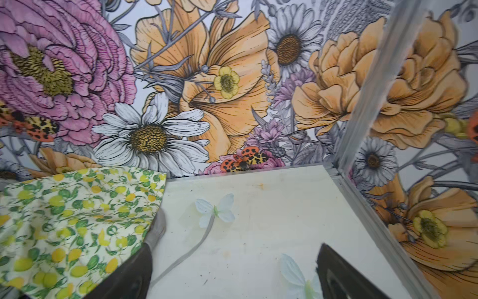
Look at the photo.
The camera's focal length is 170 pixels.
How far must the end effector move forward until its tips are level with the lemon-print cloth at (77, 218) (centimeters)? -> about 19.9 cm
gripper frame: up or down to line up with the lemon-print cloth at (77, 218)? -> down
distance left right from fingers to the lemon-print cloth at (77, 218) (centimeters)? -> 32.4 cm to the left
